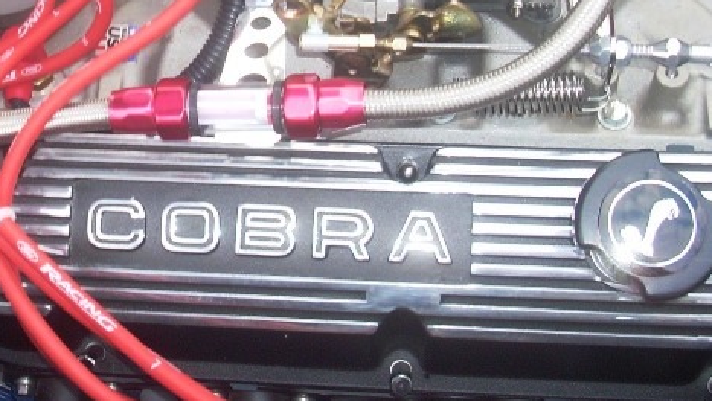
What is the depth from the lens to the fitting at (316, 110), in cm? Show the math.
Edges: (276, 106), (366, 107)
Physical size across the view ≈ 4.5 cm
Apparent size = √((366 - 276)² + (107 - 106)²) = 90 px
Focal length ≈ 1670 px
Distance from the camera = focal length · physical size / apparent size = 1670 · 4.5 / 90 = 83.5 cm
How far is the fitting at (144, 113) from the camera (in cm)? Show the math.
Edges: (107, 109), (191, 109)
Physical size across the view ≈ 4.4 cm
Apparent size = 191 - 107 = 84 px
Distance from the camera = focal length · physical size / apparent size = 1670 · 4.4 / 84 = 87.5 cm
